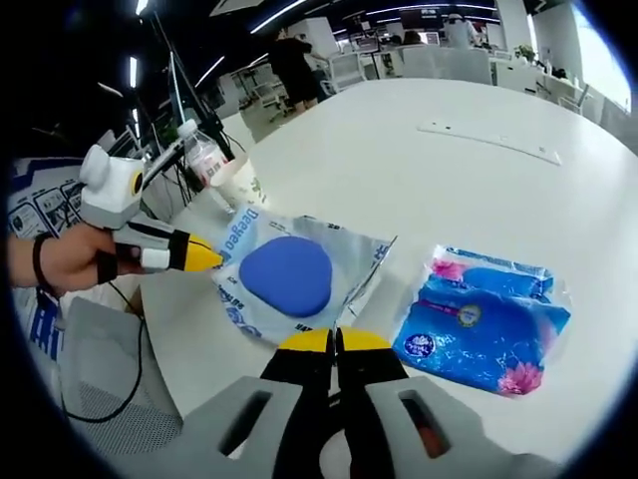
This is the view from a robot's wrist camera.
> Tell me how far into the scene the thin strip at (494, 140) sits, measured from the camera.
255 mm
> So how far away from us is the spot at pixel (162, 146) in this picture?
976 mm
> For this photo, is the blue tissue pack at (483, 324) or the spot at pixel (385, 129) closer to the camera?
the blue tissue pack at (483, 324)
